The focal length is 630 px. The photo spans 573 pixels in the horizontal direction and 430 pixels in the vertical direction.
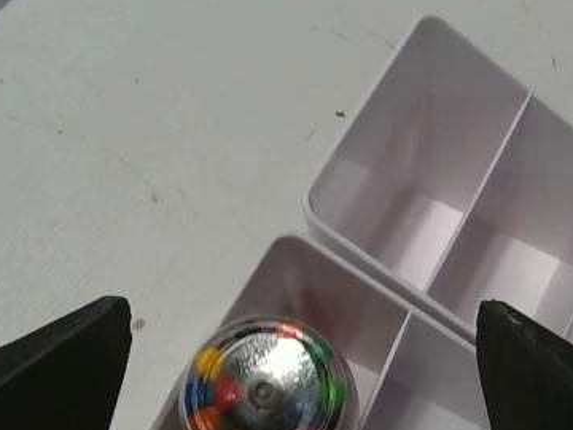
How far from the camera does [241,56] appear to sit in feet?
1.315

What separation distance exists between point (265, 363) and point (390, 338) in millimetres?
77

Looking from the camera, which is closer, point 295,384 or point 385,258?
point 295,384

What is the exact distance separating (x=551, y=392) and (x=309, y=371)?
0.257 feet

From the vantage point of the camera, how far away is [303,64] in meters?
0.394

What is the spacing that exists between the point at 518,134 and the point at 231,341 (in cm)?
14.4

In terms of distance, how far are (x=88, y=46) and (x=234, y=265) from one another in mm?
184

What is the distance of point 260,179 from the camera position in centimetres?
36.1

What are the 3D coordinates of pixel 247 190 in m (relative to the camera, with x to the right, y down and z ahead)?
(-0.022, -0.014, 0.359)

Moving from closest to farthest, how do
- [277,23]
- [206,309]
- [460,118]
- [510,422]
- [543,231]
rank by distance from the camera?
[510,422]
[460,118]
[543,231]
[206,309]
[277,23]

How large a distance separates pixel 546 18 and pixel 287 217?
0.213 meters

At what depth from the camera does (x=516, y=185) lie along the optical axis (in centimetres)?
28.5

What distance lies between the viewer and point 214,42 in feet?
1.338

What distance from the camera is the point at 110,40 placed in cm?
41.6

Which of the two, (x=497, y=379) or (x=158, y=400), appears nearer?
(x=497, y=379)

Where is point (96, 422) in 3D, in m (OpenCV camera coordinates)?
(-0.040, 0.044, 0.132)

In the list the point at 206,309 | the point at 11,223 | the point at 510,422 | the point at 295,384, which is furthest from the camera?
the point at 11,223

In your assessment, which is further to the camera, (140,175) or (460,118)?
(140,175)

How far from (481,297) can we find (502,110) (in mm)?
107

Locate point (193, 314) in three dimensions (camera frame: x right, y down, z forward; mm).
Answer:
(-49, 52, 330)

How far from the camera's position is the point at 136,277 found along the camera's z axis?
342 millimetres

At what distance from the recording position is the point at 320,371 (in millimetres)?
164

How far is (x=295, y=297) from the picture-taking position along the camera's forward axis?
21.3 centimetres
